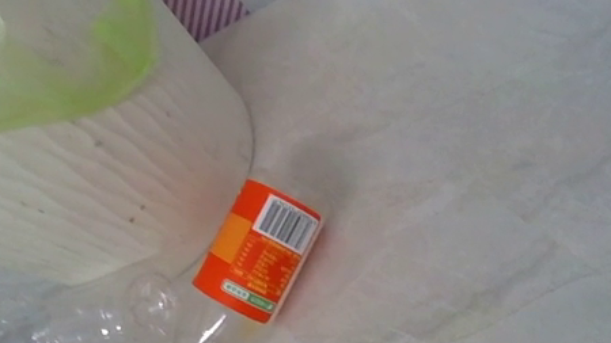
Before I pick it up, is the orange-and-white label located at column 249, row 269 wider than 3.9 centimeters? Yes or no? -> Yes.
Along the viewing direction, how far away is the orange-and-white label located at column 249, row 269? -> 12.4 inches.
